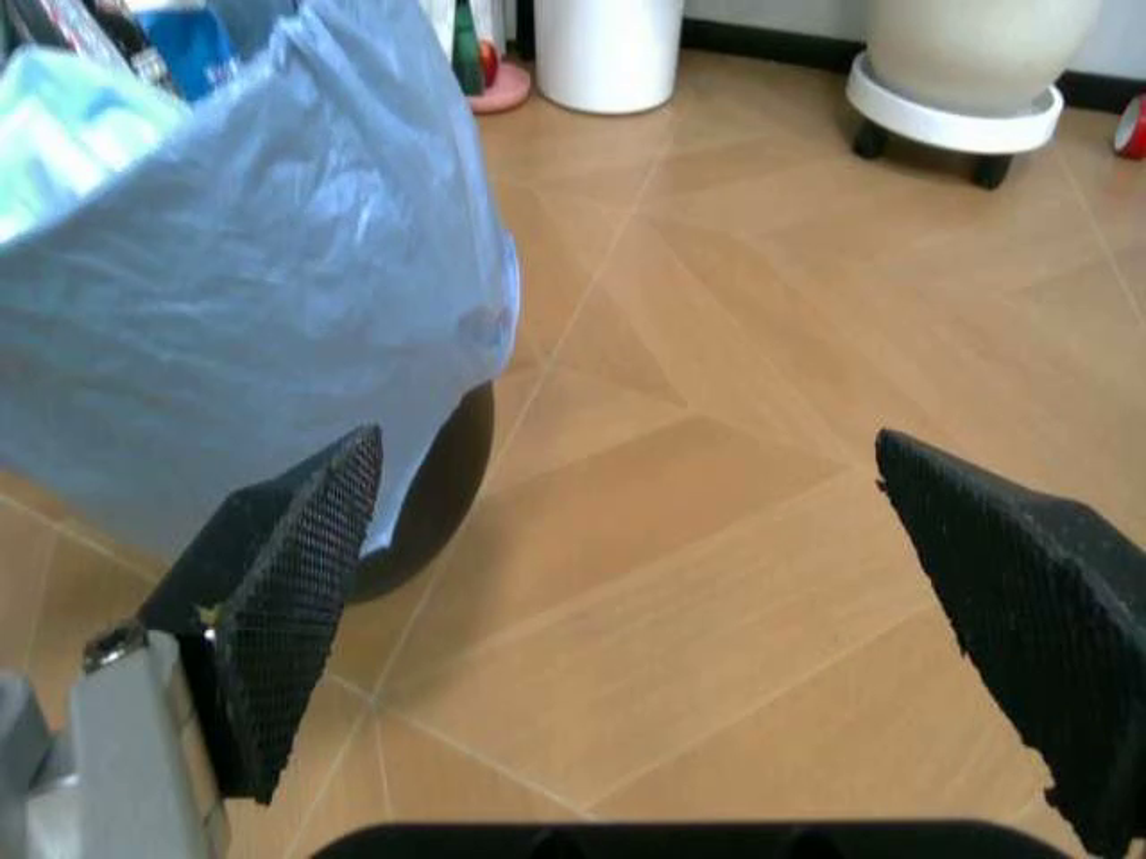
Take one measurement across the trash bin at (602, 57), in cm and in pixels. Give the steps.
Physical size ≈ 32.2 cm
Edge pixels: (538, 57), (675, 57)
Size in the image = 675 - 538 = 137 px
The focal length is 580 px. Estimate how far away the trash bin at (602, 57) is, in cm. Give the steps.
Distance from the camera = focal length * physical size / size in the image = 580 * 32.2 / 137 = 136.3 cm
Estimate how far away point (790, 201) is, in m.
1.10
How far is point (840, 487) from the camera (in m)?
0.66
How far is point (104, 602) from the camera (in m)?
0.56
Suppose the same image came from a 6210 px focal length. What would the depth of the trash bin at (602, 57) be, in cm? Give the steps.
Distance from the camera = focal length * physical size / size in the image = 6210 * 32.2 / 137 = 1459.6 cm
